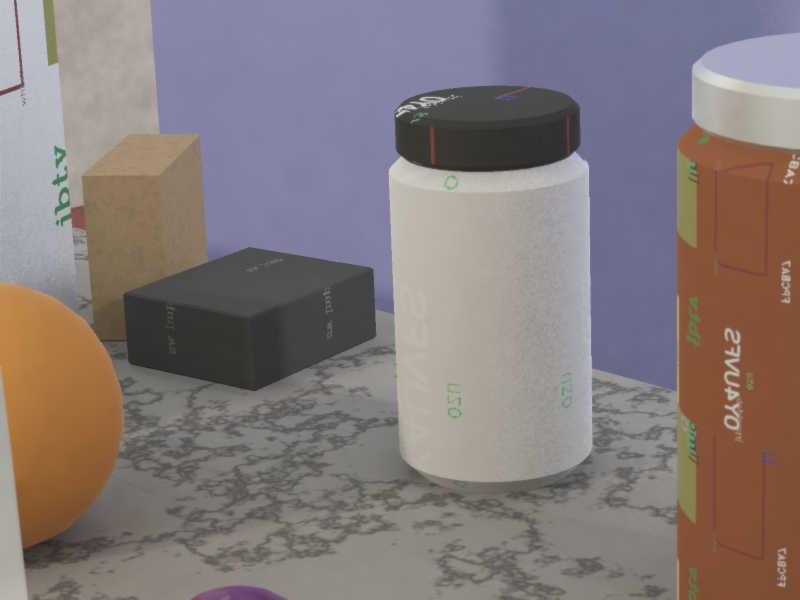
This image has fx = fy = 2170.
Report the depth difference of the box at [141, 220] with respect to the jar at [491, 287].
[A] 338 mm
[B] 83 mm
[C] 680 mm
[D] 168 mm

D

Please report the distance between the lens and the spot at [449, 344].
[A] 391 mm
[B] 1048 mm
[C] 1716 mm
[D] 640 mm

D

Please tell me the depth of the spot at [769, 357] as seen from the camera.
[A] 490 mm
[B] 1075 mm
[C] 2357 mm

A

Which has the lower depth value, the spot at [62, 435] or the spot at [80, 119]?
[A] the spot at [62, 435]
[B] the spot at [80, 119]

A

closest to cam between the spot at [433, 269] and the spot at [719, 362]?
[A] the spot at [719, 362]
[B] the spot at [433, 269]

A

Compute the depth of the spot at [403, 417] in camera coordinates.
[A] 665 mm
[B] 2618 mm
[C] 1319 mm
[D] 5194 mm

A

